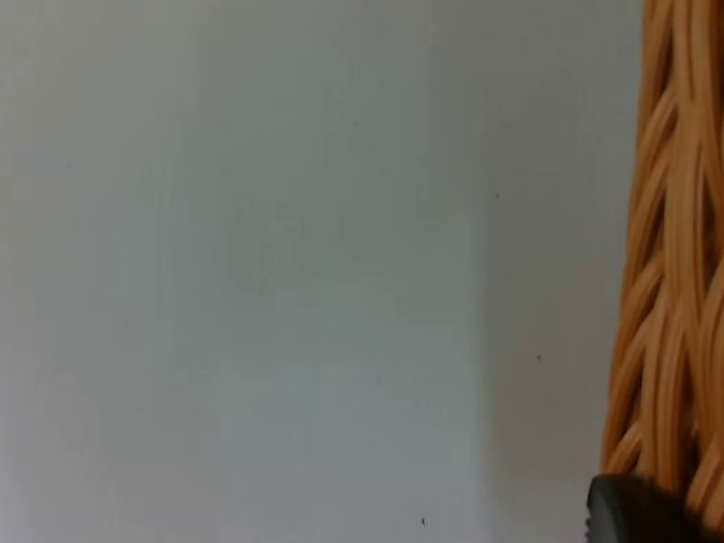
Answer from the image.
The camera is separated from pixel x=442, y=144 by 26.1 cm.
Between pixel x=520, y=444 and pixel x=102, y=59, the one more in the foreground is pixel x=102, y=59.
Pixel x=213, y=80 lies at roughly 23.0 cm from the camera.
